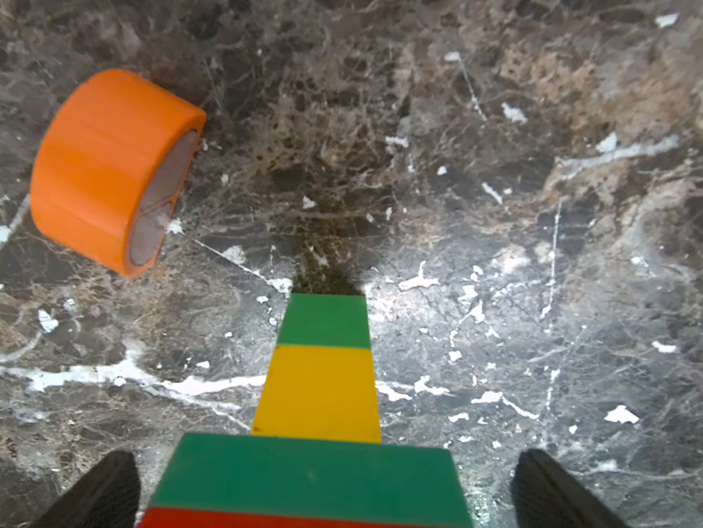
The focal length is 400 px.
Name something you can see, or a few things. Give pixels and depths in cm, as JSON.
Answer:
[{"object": "marble table", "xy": [497, 74], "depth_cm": 14.1}]

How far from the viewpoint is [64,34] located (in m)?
0.133

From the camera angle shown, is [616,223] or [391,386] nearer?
[616,223]

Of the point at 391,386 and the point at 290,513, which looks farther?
the point at 391,386

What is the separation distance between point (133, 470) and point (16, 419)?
148 mm

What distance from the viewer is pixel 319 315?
5.87 inches

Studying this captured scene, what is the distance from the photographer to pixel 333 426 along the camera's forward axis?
0.327 ft

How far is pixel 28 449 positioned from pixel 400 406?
18.7 centimetres

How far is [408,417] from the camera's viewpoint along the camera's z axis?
0.617 ft

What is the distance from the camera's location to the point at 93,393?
18.2cm

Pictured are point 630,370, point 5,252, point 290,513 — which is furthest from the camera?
point 630,370

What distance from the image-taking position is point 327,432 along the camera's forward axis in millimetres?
98

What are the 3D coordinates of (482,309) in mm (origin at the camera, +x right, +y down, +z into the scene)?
(53, 17, 171)

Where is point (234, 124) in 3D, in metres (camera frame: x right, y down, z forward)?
(-0.044, -0.048, 0.144)

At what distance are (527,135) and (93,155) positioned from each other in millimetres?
145

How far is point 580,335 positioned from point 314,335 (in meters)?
0.114

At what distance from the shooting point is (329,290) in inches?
6.57

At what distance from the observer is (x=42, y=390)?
181 mm
